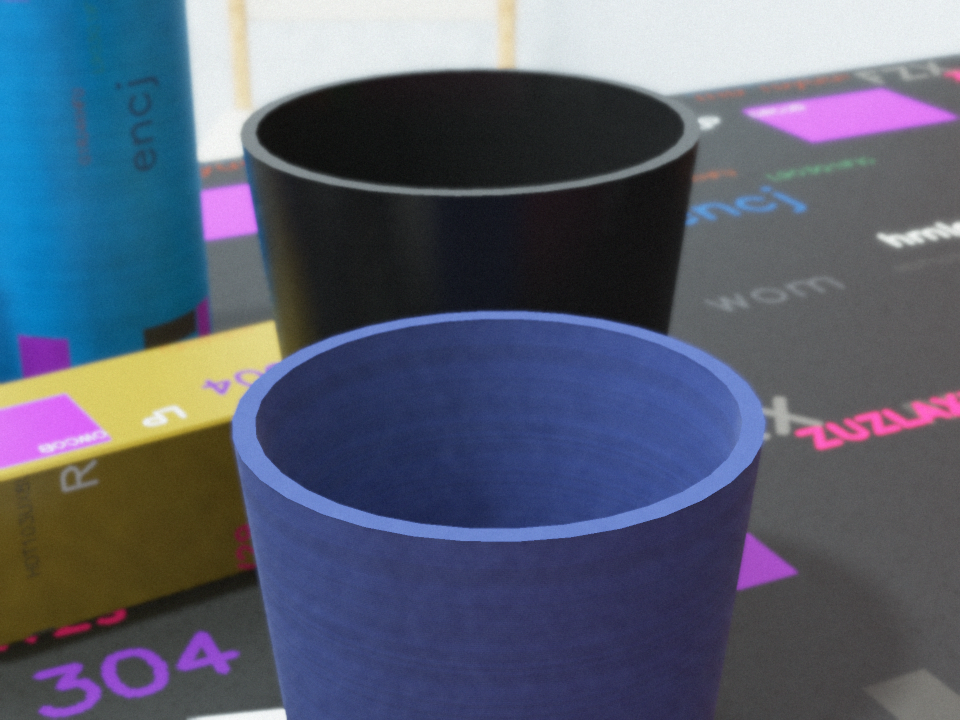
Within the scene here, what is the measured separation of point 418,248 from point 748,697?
12.0 centimetres

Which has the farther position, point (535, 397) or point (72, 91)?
point (72, 91)

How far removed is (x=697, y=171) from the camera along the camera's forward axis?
66.0 cm

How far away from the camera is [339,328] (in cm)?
30.4

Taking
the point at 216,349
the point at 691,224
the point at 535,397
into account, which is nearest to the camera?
the point at 535,397

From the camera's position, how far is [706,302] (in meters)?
0.54

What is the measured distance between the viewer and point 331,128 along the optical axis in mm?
350

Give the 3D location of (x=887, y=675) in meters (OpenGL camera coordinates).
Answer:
(0.082, -0.064, -0.352)

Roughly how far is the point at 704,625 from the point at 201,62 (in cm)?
359.5

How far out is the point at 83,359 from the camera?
460 millimetres

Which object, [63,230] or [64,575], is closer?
[64,575]

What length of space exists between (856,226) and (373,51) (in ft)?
11.46

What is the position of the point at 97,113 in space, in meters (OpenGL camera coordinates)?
(-0.095, 0.062, -0.436)

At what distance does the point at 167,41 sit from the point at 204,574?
0.14 meters

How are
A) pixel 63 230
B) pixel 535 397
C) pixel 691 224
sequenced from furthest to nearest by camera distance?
pixel 691 224 → pixel 63 230 → pixel 535 397

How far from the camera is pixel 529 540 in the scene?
19.8 centimetres

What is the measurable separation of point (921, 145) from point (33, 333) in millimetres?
379

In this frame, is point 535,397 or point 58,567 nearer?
point 535,397

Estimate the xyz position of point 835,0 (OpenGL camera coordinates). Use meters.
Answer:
(0.763, 0.771, -3.750)

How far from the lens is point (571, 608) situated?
0.668 feet

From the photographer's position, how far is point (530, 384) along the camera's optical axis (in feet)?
0.86

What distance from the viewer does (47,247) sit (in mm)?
448

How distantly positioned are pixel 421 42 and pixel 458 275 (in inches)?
152.80
